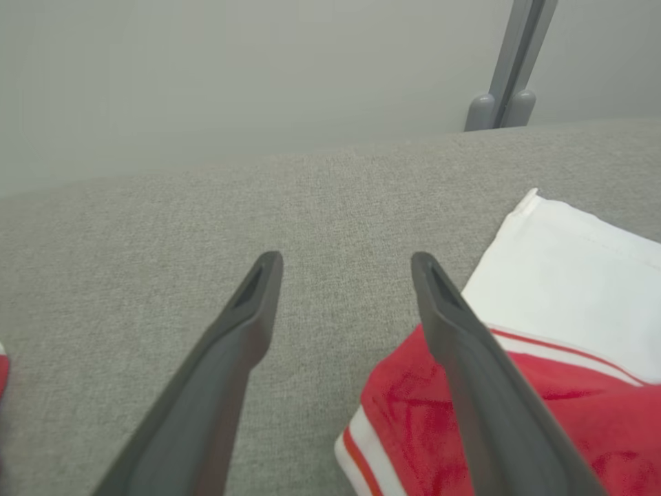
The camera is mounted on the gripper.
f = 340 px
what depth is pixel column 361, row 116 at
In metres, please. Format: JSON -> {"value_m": 0.525}
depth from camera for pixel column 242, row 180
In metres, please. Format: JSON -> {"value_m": 0.258}
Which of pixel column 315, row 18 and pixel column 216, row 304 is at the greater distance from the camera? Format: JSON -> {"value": "pixel column 315, row 18"}
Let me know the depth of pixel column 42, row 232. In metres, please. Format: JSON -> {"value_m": 0.245}
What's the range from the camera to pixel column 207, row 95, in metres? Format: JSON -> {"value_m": 0.491}
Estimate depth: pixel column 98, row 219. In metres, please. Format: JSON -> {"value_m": 0.245}
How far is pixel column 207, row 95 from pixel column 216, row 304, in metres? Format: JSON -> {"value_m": 0.416}
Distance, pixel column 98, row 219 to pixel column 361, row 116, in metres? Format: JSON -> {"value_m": 0.398}
